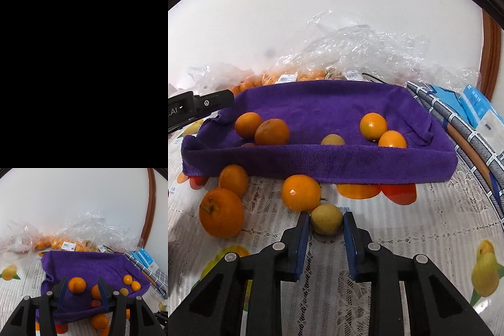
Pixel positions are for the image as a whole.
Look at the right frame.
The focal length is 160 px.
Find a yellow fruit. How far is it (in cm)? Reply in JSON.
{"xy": [326, 222], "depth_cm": 10.9}
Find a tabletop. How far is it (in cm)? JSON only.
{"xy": [414, 232], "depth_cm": 11.7}
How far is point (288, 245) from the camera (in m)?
0.081
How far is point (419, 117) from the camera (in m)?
0.187
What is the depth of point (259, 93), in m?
0.270
